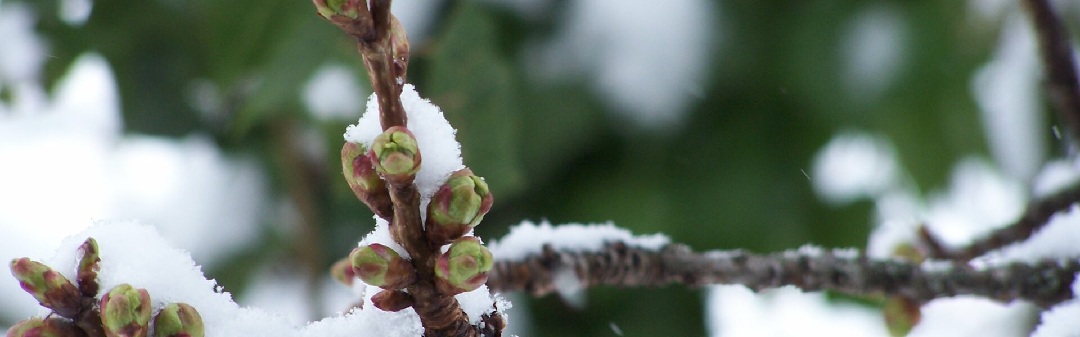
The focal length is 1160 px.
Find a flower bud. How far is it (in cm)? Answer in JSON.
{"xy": [457, 208], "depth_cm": 15.8}
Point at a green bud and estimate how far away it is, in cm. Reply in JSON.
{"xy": [365, 180], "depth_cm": 15.8}
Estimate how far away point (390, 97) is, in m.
0.149
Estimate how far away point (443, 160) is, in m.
0.170
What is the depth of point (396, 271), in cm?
15.9
